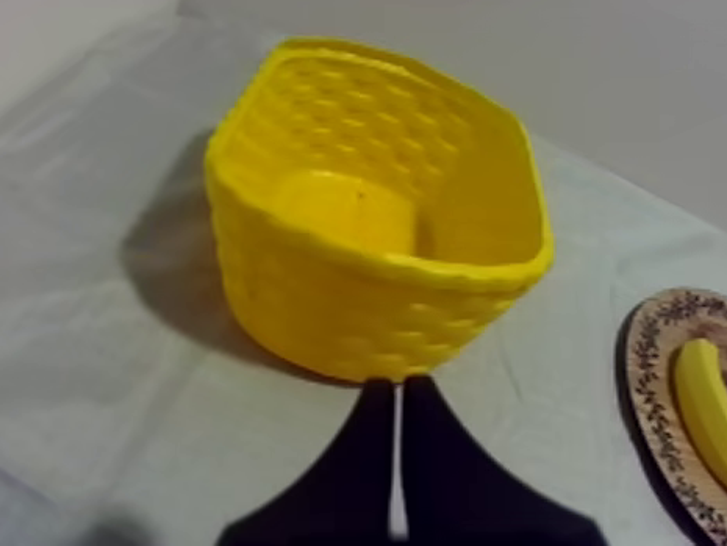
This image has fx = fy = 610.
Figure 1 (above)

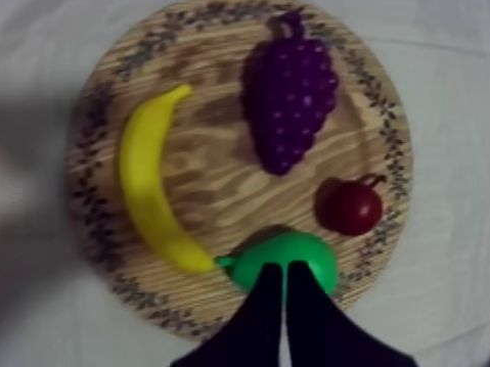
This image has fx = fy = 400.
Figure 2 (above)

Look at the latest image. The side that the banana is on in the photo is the left.
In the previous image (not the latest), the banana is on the right.
